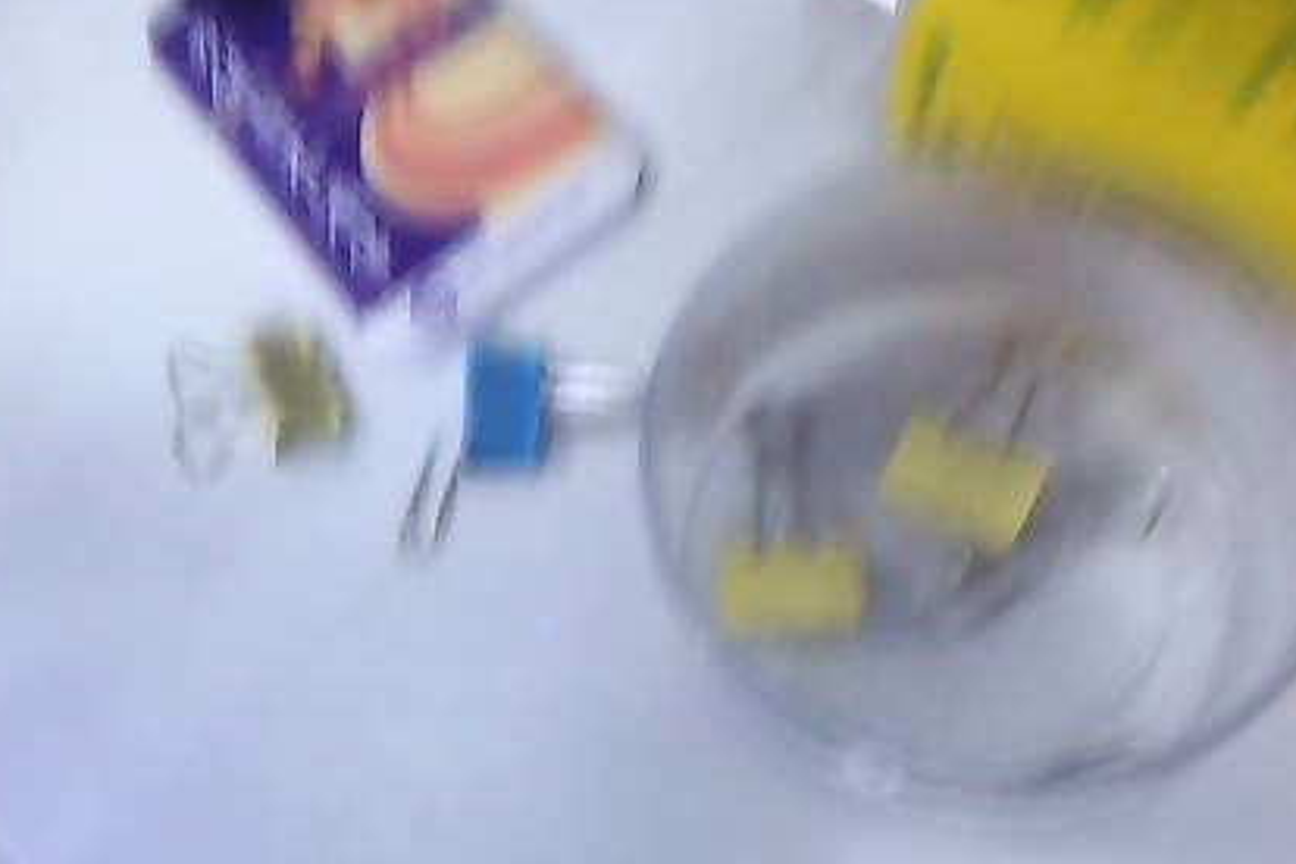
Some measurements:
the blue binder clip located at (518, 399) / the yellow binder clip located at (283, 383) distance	5 centimeters.
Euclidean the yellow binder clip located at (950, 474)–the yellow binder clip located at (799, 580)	3 centimeters.
